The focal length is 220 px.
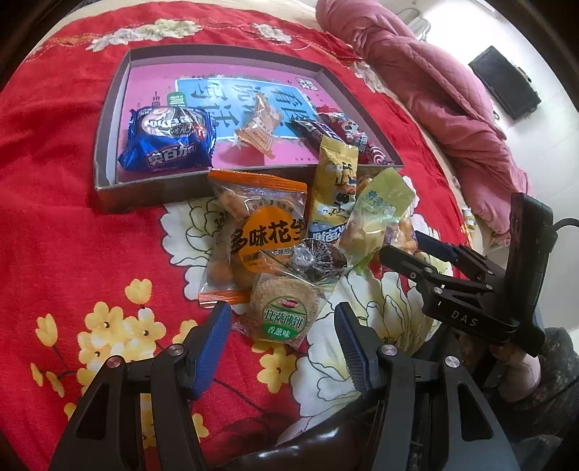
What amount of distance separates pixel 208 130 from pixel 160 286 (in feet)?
0.38

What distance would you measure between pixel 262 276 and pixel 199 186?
6.7 centimetres

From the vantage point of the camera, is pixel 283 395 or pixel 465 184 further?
pixel 465 184

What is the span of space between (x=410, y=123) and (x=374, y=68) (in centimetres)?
39.8

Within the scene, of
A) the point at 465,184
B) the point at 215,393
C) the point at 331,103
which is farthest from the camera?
the point at 465,184

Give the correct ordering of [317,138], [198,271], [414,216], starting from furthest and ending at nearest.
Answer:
[414,216]
[317,138]
[198,271]

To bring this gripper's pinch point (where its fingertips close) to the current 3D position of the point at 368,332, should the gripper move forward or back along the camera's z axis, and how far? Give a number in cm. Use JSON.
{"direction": "back", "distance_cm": 4.2}

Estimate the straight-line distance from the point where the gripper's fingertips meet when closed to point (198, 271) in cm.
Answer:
5.7

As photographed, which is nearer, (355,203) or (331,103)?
(355,203)

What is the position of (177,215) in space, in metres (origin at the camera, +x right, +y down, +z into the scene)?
(-0.068, -0.021, 0.129)

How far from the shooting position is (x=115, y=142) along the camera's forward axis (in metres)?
0.12

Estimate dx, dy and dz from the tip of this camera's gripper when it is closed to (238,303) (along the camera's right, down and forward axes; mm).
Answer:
(-29, 0, 5)

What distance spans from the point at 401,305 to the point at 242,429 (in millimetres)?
173

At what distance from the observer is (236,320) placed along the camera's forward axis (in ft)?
0.43

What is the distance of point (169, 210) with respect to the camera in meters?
0.13

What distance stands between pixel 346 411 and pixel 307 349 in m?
0.08

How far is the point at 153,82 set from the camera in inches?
6.34

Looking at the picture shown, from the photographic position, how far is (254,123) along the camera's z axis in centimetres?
15.4

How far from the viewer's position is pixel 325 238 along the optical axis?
155mm

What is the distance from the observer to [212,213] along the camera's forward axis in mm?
144

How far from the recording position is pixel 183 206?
132 mm

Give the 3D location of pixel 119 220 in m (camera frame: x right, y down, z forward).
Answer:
(-0.100, -0.017, 0.107)

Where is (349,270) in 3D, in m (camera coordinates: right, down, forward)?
(0.053, 0.019, 0.178)

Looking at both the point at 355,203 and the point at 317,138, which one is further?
the point at 317,138

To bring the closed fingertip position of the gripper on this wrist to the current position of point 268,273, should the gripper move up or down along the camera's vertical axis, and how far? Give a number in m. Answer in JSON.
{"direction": "up", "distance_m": 0.020}

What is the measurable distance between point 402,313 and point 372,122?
9.62 inches

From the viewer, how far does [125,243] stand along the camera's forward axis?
4.25 inches
